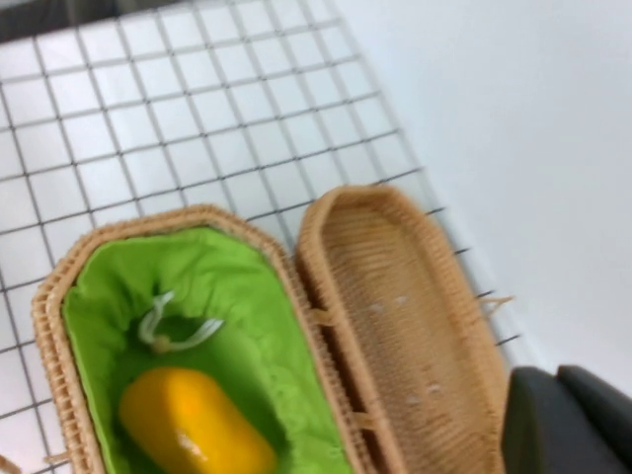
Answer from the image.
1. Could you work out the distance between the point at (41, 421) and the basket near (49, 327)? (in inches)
4.2
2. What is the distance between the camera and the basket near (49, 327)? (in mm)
381
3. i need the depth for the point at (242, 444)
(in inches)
16.3
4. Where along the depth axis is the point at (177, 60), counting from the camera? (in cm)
60.2
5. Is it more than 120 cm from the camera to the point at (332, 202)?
no
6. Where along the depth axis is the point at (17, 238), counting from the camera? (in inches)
20.2
